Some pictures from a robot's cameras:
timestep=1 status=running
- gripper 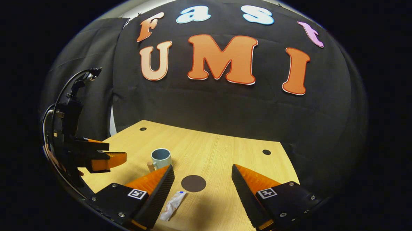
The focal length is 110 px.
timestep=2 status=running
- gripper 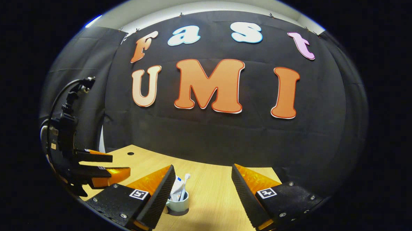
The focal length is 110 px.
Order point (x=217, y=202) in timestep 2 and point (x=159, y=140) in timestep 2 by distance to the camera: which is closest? Between point (x=159, y=140) in timestep 2 and point (x=217, y=202) in timestep 2, the nearer to the camera turns out to be point (x=217, y=202) in timestep 2.
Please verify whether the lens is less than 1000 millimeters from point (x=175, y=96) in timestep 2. yes
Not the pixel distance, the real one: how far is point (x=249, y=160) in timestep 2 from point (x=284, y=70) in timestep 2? Taking depth into account, point (x=249, y=160) in timestep 2 and point (x=284, y=70) in timestep 2 are 603 millimeters apart.
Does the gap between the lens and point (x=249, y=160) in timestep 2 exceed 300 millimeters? yes
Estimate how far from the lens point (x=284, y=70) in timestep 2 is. The distance between the lens and point (x=284, y=70) in timestep 2 is 438 millimeters.
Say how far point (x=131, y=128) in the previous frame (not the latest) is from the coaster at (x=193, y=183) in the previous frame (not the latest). As the crow flies, point (x=131, y=128) in the previous frame (not the latest) to the coaster at (x=193, y=183) in the previous frame (not the latest) is 580 millimeters.
